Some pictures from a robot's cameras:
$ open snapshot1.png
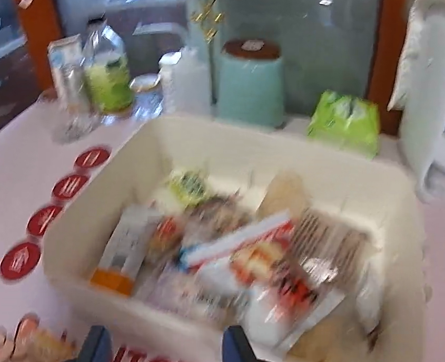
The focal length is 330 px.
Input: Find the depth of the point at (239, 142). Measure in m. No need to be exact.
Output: roughly 0.38 m
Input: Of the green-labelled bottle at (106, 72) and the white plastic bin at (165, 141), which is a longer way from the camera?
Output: the green-labelled bottle
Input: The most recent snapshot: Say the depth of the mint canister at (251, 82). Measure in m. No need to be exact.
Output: roughly 0.47 m
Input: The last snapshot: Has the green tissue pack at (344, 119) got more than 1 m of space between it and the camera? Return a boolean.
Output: false
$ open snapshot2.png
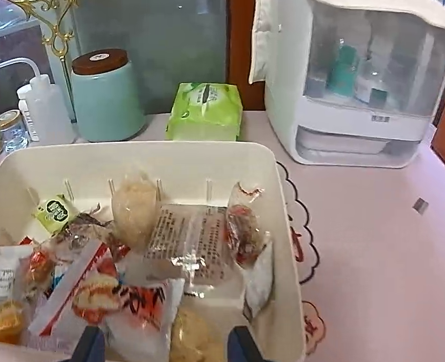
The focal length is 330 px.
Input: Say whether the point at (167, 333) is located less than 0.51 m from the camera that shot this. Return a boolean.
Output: true
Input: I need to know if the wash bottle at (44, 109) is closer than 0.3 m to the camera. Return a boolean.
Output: false
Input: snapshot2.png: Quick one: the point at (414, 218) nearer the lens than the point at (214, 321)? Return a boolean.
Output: false
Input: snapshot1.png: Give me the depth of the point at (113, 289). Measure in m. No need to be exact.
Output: roughly 0.27 m
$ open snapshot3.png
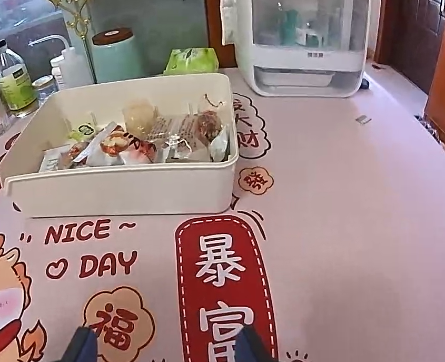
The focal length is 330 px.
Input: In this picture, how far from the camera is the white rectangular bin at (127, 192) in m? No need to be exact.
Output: roughly 0.37 m
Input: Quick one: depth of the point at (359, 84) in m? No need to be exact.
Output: roughly 0.63 m
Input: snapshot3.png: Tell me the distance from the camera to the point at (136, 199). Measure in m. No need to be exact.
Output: roughly 0.38 m
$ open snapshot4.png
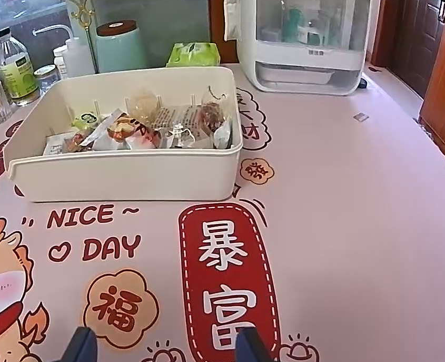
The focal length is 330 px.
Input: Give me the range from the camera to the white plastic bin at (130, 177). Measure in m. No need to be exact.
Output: roughly 0.38 m
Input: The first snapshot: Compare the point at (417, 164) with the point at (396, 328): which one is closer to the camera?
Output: the point at (396, 328)
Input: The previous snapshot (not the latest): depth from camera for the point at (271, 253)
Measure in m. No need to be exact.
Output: roughly 0.36 m
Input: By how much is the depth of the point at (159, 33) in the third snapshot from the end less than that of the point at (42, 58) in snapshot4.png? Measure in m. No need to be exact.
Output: 0.17 m
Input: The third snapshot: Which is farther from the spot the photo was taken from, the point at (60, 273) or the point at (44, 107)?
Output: the point at (44, 107)
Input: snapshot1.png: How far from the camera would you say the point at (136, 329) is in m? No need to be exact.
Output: roughly 0.23 m
